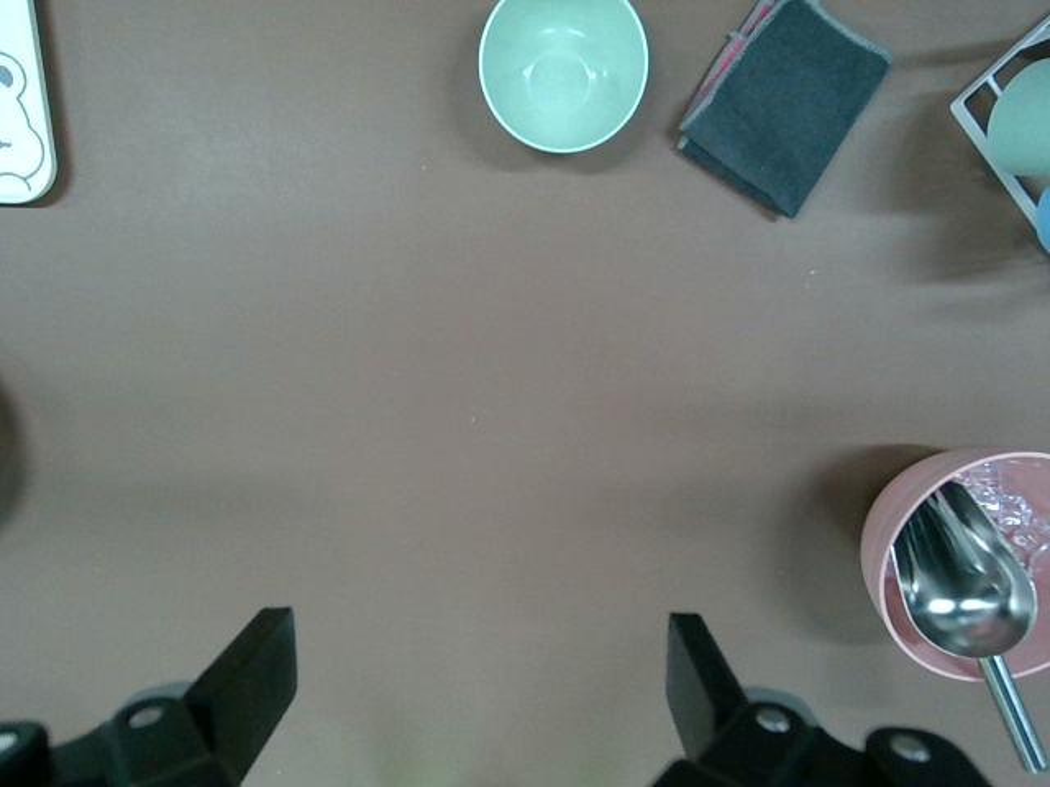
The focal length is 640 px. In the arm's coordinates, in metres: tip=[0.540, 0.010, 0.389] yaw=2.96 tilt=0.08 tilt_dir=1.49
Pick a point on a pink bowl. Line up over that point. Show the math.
Pink bowl: pixel (888, 525)
Going straight down, the gripper lands at: (508, 379)
Gap right in the image ≈ 0.299 m
Gap up in the image ≈ -0.110 m
Image right, in the arm's axes = (cos(yaw), sin(yaw)) = (cos(2.96), sin(2.96)) = (-0.984, 0.181)
Image up, in the arm's axes = (-sin(yaw), cos(yaw)) = (-0.181, -0.984)
Move = gap right * image right + gap up * image up = 0.299 * (-0.984, 0.181) + (-0.110) * (-0.181, -0.984) = (-0.274, 0.162) m
New position = tip + move = (0.540, 0.010) + (-0.274, 0.162) = (0.266, 0.172) m
Length of the move = sqrt((-0.274)^2 + 0.162^2) = 0.318 m
Lined up before moving (within 0.02 m)? 0.318 >= 0.02, so no
